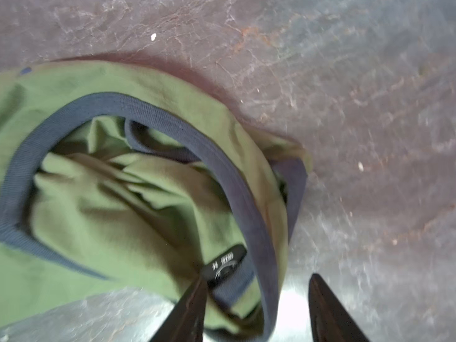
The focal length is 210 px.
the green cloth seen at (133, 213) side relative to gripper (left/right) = left
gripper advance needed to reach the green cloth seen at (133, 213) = 6.7cm
